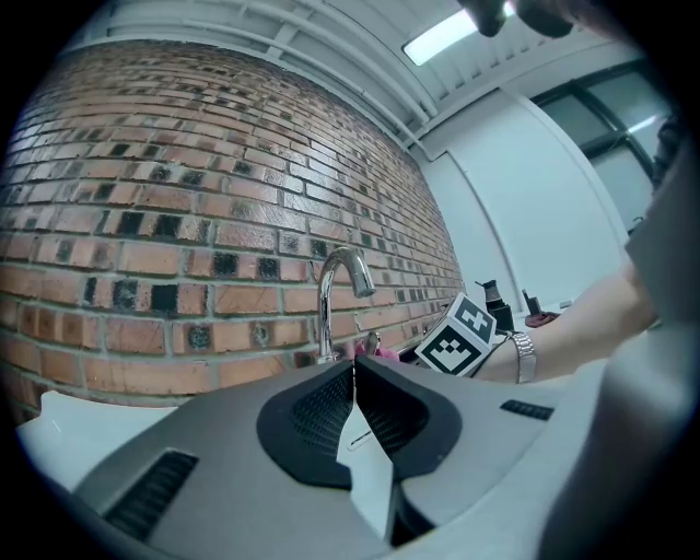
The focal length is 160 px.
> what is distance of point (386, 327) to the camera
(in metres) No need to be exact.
0.47
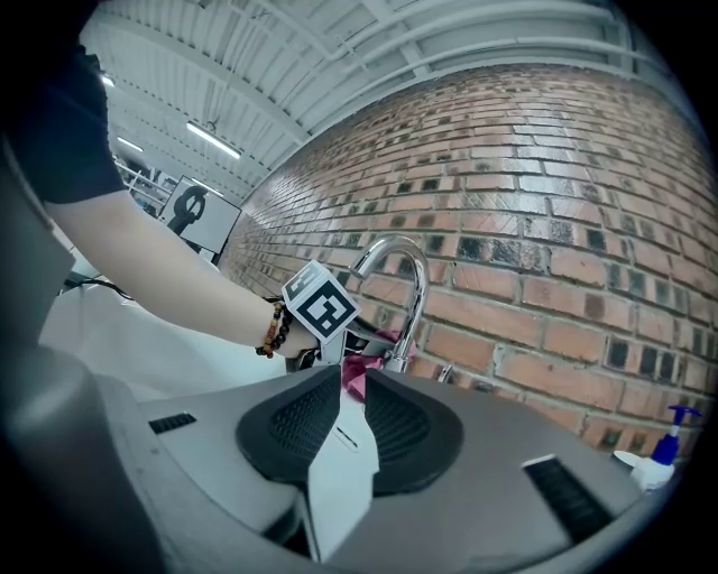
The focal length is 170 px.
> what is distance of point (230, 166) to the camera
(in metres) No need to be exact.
3.11
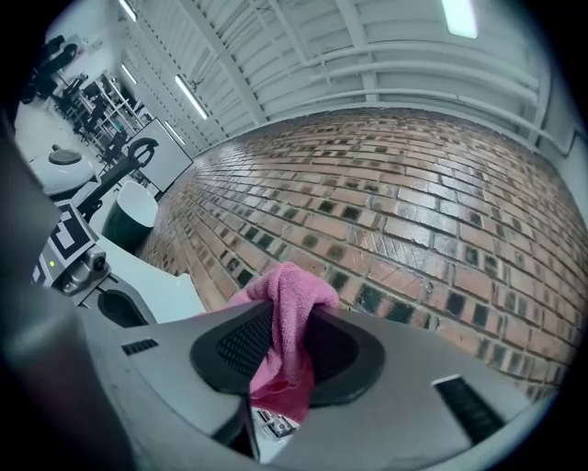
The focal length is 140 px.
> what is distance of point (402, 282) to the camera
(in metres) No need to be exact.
0.22
